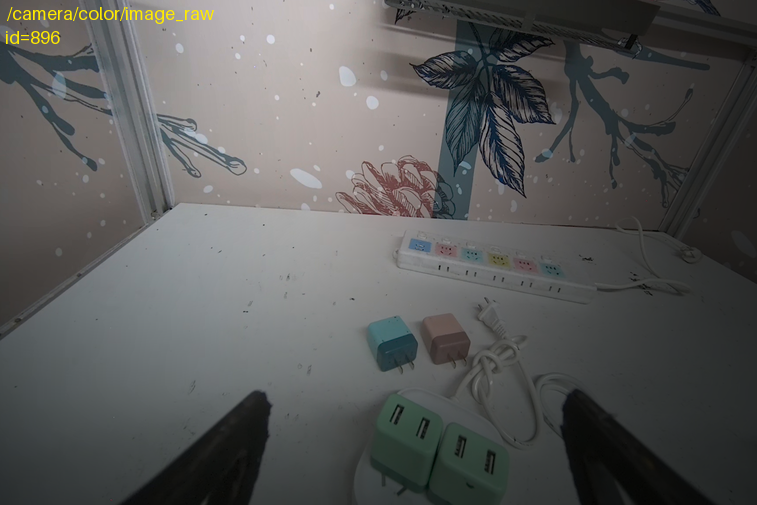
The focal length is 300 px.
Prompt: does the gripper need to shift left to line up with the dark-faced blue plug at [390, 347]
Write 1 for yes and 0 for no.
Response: 1

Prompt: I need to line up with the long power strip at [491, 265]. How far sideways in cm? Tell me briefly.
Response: Something like 12.3 cm to the right.

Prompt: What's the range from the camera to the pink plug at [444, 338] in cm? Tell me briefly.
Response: 31.7 cm or so.

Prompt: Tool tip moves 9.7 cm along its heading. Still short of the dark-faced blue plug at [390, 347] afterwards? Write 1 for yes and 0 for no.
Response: 1

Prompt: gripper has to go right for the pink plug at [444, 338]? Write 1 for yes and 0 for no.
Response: 1

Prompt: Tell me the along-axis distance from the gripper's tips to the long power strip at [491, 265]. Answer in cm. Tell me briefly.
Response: Roughly 32.3 cm ahead of the tips.

